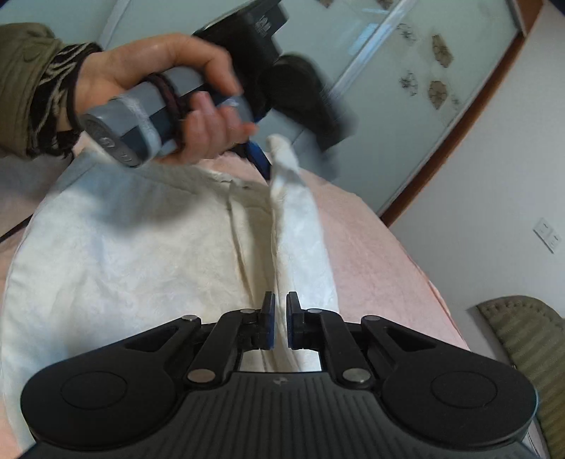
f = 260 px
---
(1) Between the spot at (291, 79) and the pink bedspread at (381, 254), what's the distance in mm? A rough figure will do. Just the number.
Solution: 362
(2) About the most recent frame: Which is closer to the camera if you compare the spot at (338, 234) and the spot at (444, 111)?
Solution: spot at (338, 234)
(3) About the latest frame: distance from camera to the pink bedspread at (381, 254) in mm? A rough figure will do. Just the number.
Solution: 464
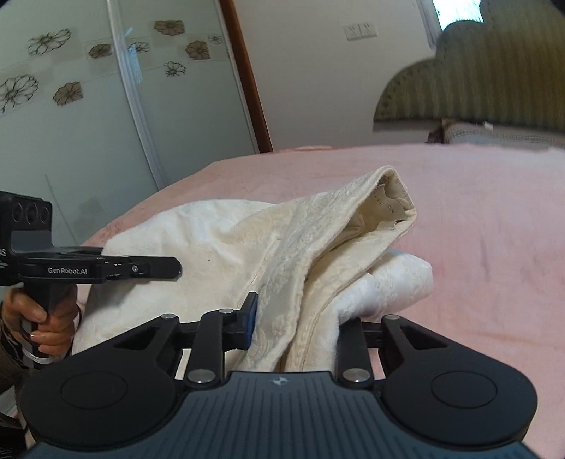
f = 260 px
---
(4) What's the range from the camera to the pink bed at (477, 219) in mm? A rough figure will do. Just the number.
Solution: 278
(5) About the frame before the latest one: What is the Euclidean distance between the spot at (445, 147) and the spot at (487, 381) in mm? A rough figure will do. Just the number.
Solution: 1767
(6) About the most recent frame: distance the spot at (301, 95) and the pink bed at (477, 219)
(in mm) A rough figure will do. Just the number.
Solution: 1488
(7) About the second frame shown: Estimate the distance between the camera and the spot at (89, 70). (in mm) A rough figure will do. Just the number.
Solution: 715
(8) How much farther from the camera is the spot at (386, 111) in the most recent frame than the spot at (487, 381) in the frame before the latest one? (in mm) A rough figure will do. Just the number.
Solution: 1189
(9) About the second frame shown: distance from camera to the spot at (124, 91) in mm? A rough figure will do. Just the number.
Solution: 892
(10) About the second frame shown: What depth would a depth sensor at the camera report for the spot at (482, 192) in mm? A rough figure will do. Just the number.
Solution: 332
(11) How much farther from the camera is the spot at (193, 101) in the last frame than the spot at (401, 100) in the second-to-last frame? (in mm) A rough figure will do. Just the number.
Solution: 185
